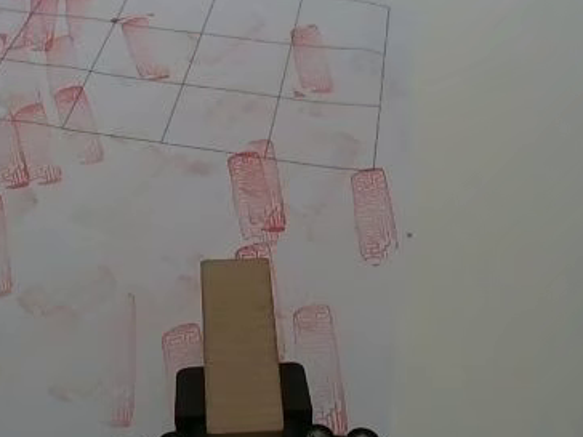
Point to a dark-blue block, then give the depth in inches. There isn't a dark-blue block in this view.
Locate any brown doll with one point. I can't spot any brown doll.
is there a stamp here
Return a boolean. true
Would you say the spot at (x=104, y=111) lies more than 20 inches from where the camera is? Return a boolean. false
